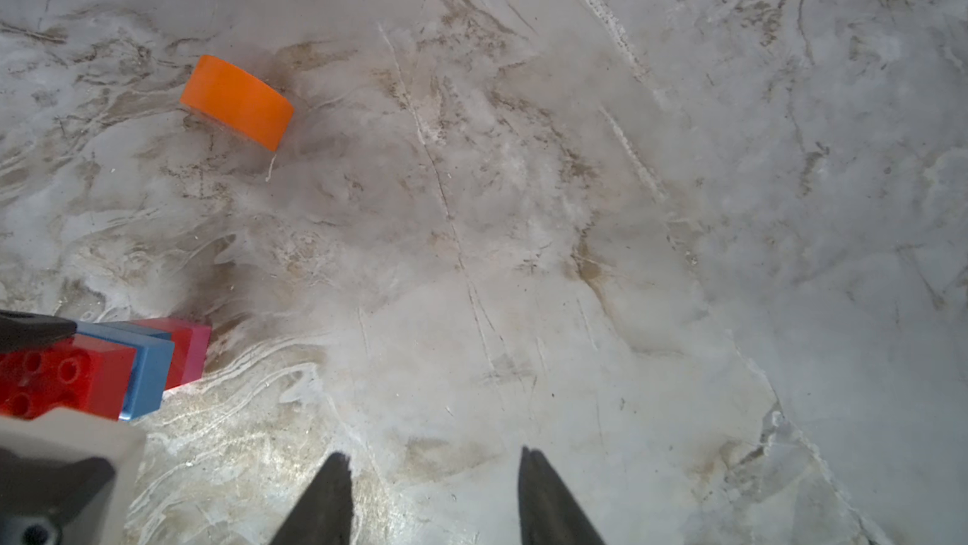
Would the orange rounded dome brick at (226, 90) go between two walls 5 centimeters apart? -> Yes.
